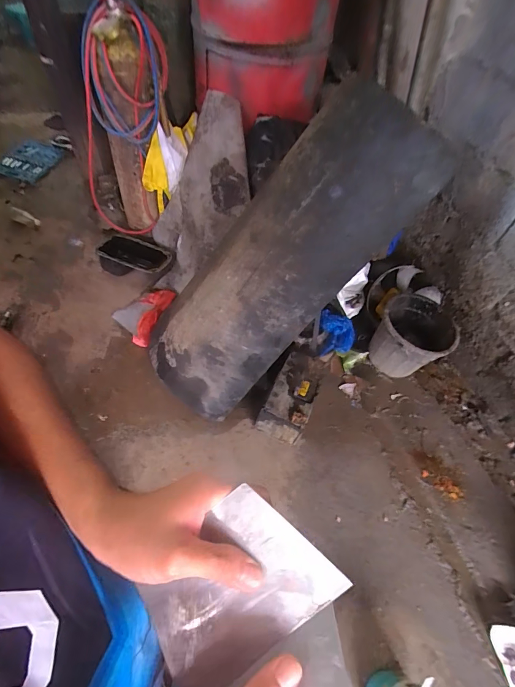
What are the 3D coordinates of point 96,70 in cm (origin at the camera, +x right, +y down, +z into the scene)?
(-63.9, -108.2, 139.4)

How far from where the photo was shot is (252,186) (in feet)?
4.847

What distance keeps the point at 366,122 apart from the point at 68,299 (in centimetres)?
140.4

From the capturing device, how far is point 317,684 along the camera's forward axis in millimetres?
219

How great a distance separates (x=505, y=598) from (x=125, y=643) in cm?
133.3

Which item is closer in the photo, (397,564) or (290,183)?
(290,183)

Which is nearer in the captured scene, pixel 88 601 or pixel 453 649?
pixel 88 601

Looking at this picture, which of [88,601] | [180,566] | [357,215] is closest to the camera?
[180,566]

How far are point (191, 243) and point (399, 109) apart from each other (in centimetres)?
110.9

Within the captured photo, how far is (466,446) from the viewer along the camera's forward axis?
55.03 inches

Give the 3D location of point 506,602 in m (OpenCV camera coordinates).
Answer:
(0.780, 0.810, 1.102)

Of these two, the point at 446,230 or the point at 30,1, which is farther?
the point at 30,1

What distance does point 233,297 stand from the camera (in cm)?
109.0

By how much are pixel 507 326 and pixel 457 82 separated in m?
0.869

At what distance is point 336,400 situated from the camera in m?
1.446

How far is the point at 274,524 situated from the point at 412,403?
1.383 m

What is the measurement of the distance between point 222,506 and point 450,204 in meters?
1.508

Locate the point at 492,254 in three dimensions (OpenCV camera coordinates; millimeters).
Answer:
(861, -327, 1286)

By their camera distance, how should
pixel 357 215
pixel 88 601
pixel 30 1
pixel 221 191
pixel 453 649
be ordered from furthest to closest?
pixel 30 1, pixel 221 191, pixel 453 649, pixel 357 215, pixel 88 601

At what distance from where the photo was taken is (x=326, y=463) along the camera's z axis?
1302 mm

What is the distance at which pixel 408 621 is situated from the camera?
1.077 m

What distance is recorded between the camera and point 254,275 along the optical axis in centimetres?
102.4

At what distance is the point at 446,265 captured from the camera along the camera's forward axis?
148.7 cm
